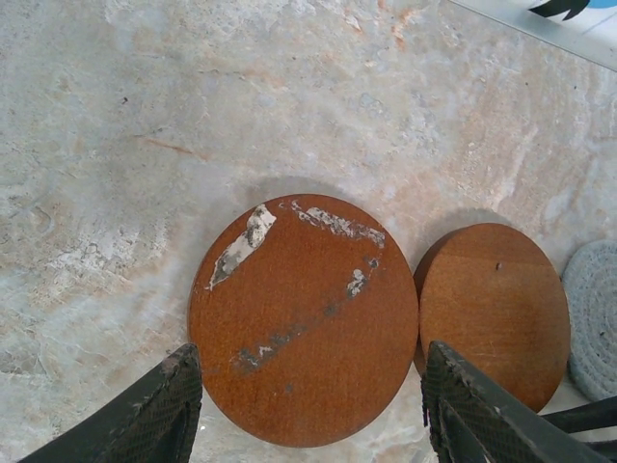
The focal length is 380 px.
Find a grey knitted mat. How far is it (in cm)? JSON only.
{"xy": [590, 307], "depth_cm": 24.0}
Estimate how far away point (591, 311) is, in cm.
24.0
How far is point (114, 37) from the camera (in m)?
0.165
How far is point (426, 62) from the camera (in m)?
0.230
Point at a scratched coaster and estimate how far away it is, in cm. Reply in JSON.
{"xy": [304, 323], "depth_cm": 16.4}
